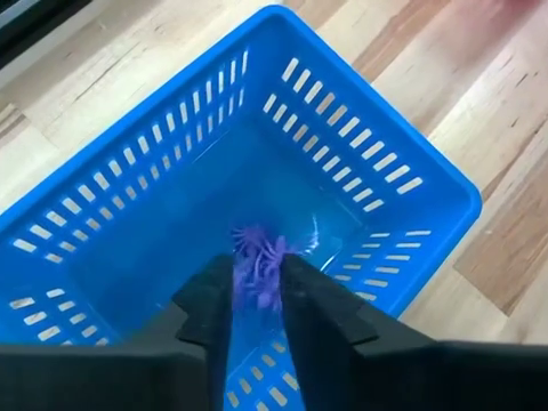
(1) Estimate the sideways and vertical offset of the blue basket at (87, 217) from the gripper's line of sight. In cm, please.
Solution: 6.6 to the left / 0.1 up
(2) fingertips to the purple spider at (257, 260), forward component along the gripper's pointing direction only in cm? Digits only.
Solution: 5.9
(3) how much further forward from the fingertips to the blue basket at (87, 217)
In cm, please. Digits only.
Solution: 4.2
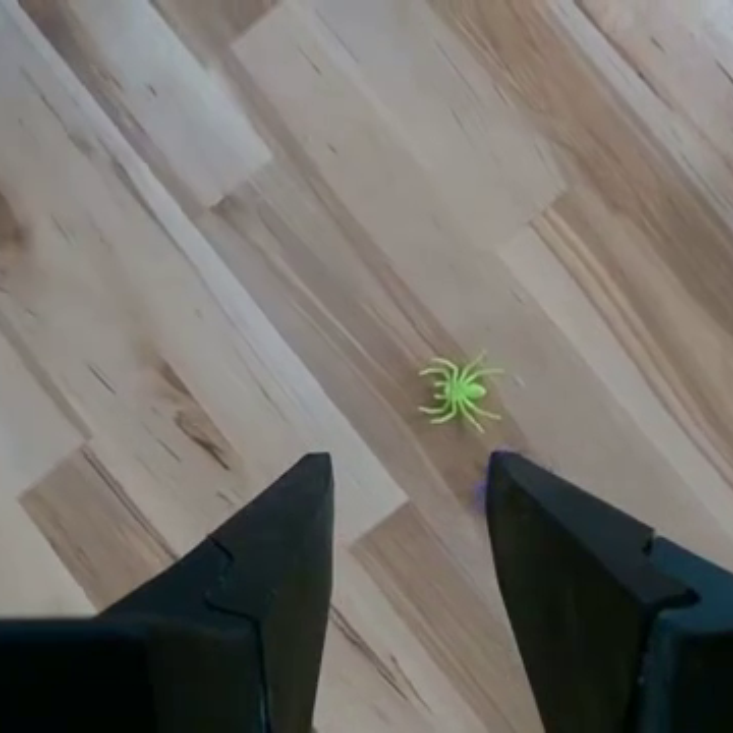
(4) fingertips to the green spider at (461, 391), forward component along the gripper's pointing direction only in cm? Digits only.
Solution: 14.8
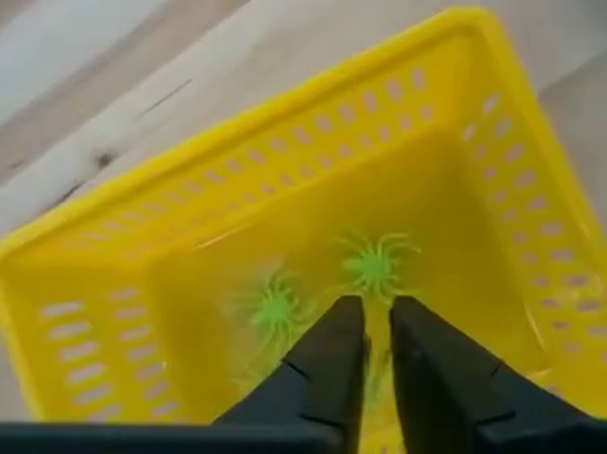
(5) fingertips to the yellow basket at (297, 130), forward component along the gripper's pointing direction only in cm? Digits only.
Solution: 4.4
